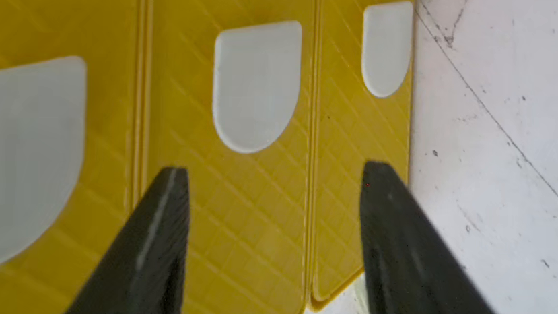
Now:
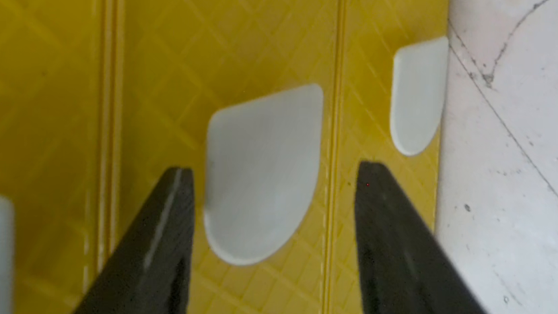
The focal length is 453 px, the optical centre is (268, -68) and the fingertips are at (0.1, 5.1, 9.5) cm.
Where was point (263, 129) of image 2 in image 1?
[256, 51]
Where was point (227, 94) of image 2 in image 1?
[228, 24]
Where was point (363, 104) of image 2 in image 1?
[339, 53]
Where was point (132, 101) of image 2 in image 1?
[160, 19]
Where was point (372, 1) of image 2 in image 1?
out of view
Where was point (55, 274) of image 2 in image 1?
[108, 131]
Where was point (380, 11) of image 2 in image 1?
out of view
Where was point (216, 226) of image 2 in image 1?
[222, 118]
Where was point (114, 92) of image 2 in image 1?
[148, 9]
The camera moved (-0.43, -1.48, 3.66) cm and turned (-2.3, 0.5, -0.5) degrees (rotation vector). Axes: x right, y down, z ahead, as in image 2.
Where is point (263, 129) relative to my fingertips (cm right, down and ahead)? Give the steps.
Match in image 1: (256, 51)
Lens distortion: small
With the camera's turn undone = (256, 51) rotated by (2.3, -0.5, 0.5) degrees = (251, 32)
Parallax in y = 32 - 129 = -97 px
Pixels from centre = 32 - (-68) = 100 px
Depth = (focal length * move down - pixels from centre * move ahead) / parallax = (453 * (-1.48) - 100 * 3.66) / (-97) = (-670.44 - 366) / (-97) = -1036.44 / (-97) = 10.7 cm
Right of the camera ~ -0.1 cm
Down from the camera ~ 4.3 cm
From the fingertips = (right, down, depth) - fingertips = (-0.1, 4.3, 10.7) - (0.1, 5.1, 9.5) = (-0.2, -0.8, 1.2) cm
Between the fingers? maybe
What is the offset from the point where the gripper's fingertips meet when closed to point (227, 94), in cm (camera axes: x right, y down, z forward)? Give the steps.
Match in image 1: (228, 24)
Lens distortion: small
With the camera's turn undone = (228, 24) rotated by (2.3, -0.5, 0.5) degrees = (224, 5)
Parallax in y = 5 - 94 = -89 px
Pixels from centre = 5 - (-68) = 73 px
Depth = (focal length * move down - pixels from centre * move ahead) / parallax = (453 * (-1.48) - 73 * 3.66) / (-89) = (-670.44 - 267.18) / (-89) = -937.62 / (-89) = 10.5 cm
Right of the camera ~ -1.0 cm
Down from the camera ~ 3.5 cm
From the fingertips = (right, down, depth) - fingertips = (-1.0, 3.5, 10.5) - (0.1, 5.1, 9.5) = (-1.1, -1.6, 1.0) cm
Between the fingers? no
